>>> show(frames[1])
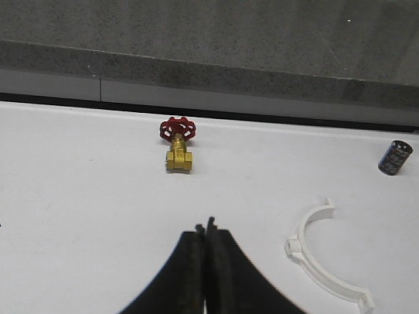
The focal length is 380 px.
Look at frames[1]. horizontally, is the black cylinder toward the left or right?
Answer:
Right.
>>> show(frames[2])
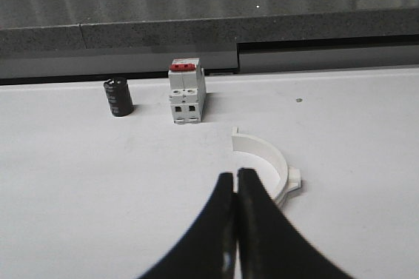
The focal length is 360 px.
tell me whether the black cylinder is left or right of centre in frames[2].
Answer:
Left.
